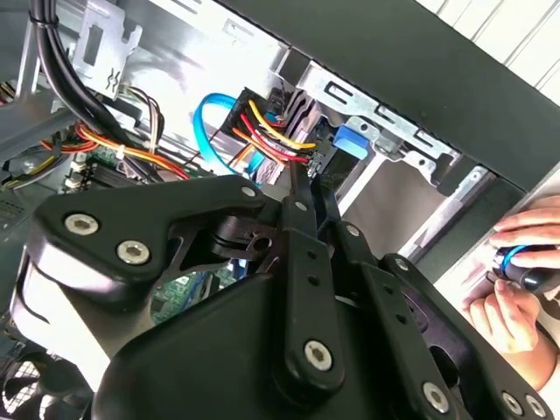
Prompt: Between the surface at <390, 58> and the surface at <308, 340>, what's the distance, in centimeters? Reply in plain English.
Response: The distance of the surface at <390, 58> from the surface at <308, 340> is about 11.4 centimeters.

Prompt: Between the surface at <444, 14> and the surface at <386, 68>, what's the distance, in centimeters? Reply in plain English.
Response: The distance of the surface at <444, 14> from the surface at <386, 68> is about 19.3 centimeters.

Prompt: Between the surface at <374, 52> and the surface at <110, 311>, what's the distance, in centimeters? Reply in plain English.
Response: The distance of the surface at <374, 52> from the surface at <110, 311> is about 12.5 centimeters.

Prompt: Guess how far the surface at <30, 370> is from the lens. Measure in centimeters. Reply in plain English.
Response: From where the picture was taken, the surface at <30, 370> is about 34.3 centimeters away.

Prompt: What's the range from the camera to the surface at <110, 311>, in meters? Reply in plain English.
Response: From the lens, the surface at <110, 311> is about 0.070 meters away.

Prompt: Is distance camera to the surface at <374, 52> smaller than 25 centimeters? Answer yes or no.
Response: yes

